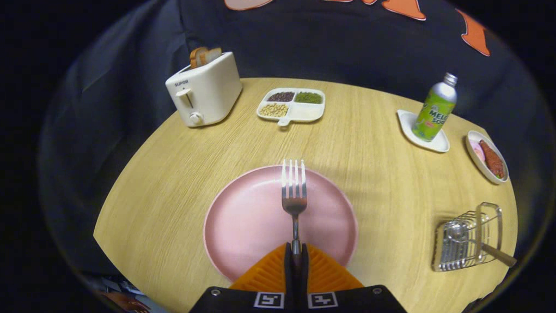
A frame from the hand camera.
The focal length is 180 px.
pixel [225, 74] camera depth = 40 cm.
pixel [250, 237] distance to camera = 22 cm.
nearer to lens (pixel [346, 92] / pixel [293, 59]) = Pixel [346, 92].
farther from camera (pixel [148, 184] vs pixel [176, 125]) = Pixel [176, 125].
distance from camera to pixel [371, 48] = 43 cm.
